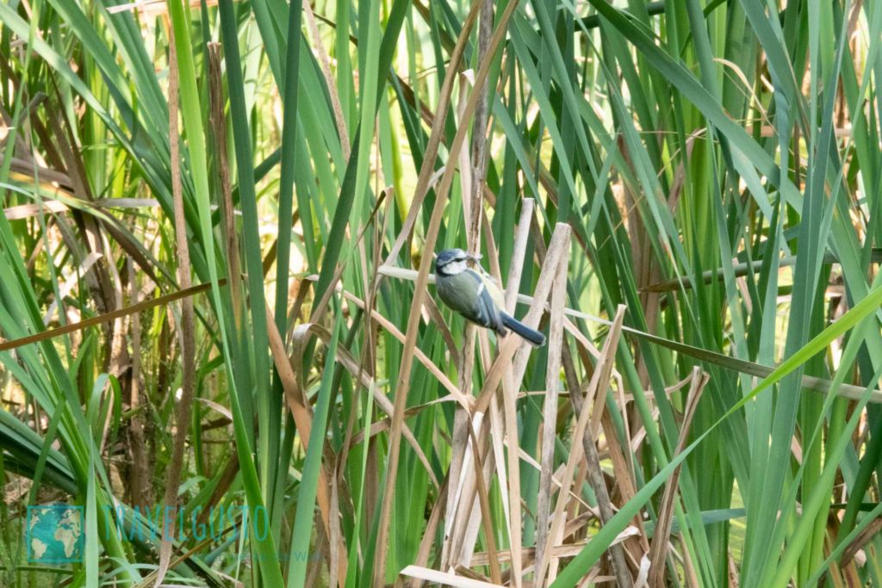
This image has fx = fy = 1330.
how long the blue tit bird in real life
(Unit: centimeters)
11.0 cm.
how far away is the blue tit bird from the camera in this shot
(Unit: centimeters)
108.0 cm.
